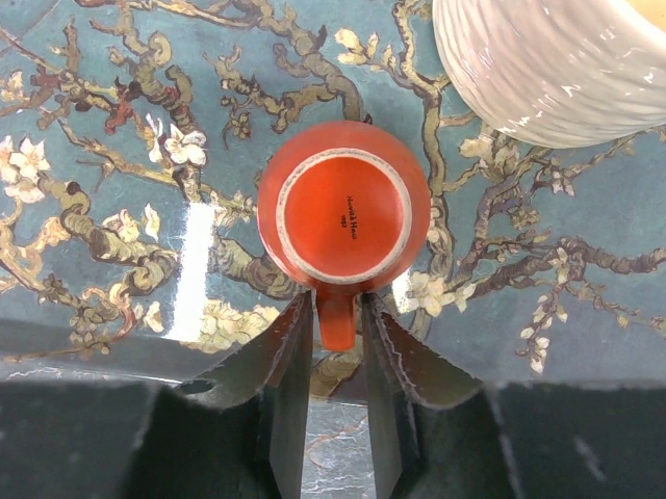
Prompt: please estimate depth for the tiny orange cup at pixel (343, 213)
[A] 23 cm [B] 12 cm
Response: B

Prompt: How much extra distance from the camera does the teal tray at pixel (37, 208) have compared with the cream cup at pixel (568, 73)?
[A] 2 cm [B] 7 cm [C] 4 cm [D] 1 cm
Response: B

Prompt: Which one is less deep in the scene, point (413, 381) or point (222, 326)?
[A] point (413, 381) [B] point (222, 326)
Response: A

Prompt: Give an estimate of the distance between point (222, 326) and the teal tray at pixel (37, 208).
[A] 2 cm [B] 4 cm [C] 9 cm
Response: C

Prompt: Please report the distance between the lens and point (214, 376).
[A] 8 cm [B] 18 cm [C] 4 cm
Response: A

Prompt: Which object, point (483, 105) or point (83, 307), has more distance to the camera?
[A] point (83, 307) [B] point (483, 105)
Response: A

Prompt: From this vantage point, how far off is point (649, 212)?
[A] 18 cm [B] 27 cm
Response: A

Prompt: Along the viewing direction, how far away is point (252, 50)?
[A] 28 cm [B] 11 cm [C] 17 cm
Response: C

